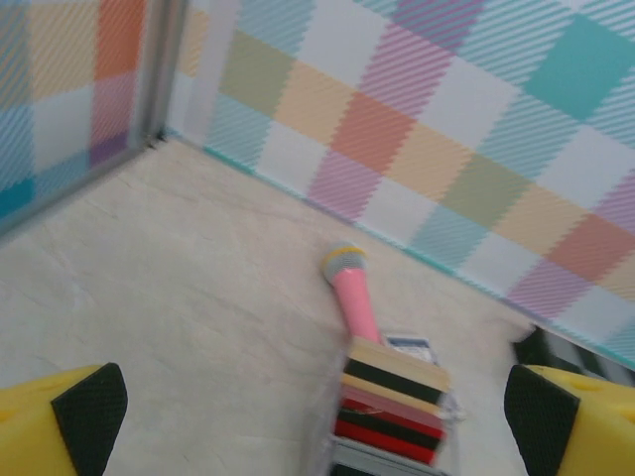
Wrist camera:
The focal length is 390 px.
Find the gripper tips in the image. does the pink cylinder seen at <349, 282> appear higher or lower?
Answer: Higher.
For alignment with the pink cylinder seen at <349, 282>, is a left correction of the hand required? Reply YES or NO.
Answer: NO.
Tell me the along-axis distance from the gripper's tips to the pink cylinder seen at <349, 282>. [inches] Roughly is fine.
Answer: 11 inches.
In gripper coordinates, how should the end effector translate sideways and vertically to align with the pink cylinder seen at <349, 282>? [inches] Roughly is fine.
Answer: Right 2 inches / down 6 inches.
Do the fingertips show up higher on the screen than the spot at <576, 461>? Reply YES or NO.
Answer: YES.
